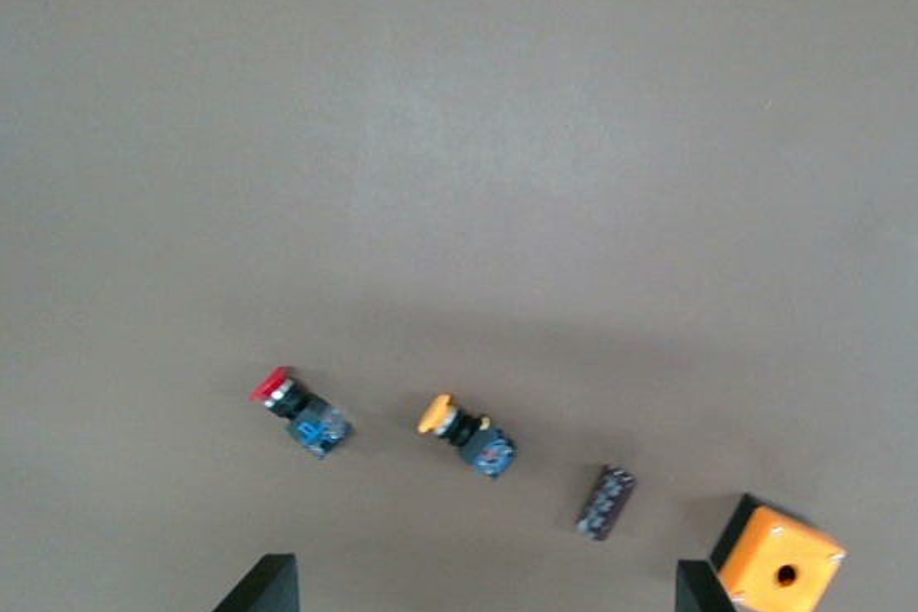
**Question:** How far do I need to slide sideways to line up with the red cap, in inches? Positive means right.
**Answer:** -7.9

**Question:** Let me know the depth of the red cap. Answer in inches.
**Answer:** 20.4

